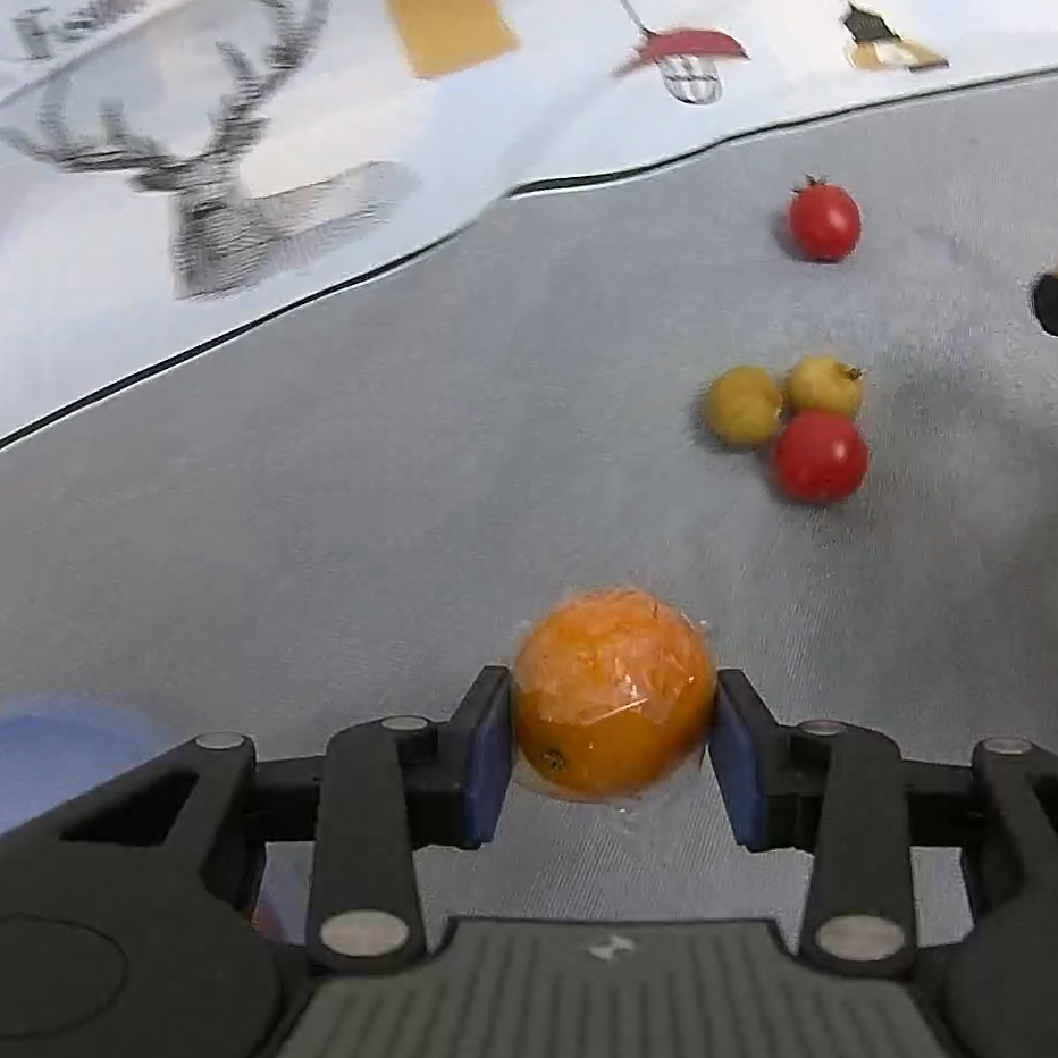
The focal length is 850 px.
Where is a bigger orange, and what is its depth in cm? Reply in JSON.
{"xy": [612, 678], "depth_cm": 13.1}
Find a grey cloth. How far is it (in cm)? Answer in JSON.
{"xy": [296, 534], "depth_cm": 27.7}
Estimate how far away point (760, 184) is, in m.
0.360
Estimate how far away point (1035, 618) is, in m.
0.245
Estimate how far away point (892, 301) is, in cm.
32.0
